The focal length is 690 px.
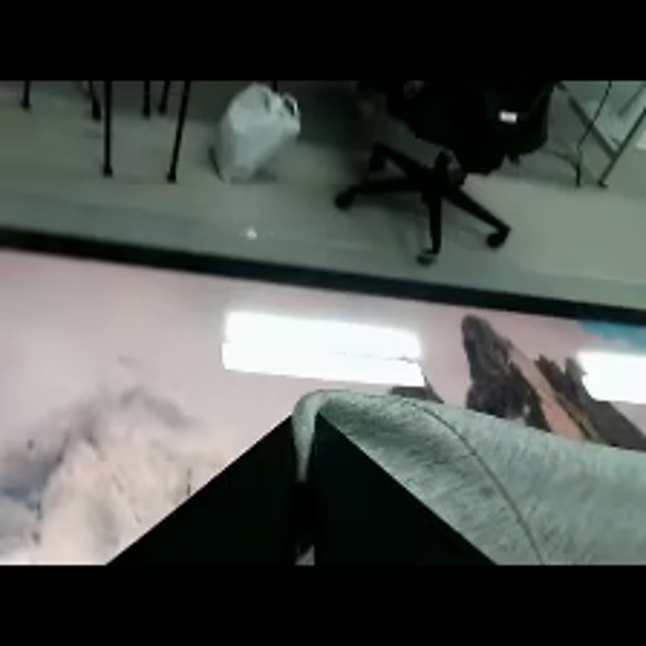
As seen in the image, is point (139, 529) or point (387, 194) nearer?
point (139, 529)

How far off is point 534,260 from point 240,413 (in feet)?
7.517

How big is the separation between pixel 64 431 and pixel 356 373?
1.237 feet

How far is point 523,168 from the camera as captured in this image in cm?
342.1

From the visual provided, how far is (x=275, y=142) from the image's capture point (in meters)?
2.750

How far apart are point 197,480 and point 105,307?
287mm

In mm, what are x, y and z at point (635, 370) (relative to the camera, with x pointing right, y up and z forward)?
(527, -58, 1089)

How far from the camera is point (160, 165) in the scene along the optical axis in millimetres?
2713

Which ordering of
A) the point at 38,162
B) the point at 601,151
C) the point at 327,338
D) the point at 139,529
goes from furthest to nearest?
the point at 601,151, the point at 38,162, the point at 327,338, the point at 139,529

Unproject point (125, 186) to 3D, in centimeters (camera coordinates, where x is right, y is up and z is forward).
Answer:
(-64.7, 54.7, 255.5)

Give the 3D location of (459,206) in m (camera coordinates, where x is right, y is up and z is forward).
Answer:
(0.660, 0.531, 2.873)

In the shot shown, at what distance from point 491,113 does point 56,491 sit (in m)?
1.894

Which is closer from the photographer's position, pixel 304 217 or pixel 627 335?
pixel 627 335

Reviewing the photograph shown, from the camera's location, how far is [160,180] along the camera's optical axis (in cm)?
264.7

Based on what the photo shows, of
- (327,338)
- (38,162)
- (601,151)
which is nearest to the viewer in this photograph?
(327,338)

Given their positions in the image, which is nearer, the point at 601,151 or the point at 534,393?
the point at 534,393

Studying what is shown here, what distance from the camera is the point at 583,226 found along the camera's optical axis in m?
3.141

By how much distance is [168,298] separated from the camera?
945 mm

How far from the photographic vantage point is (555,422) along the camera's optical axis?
967 mm

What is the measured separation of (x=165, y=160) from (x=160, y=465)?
220.3 cm

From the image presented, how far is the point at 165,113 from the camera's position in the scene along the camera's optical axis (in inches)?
117.30

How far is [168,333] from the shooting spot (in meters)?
0.897

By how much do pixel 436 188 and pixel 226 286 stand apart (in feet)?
6.378
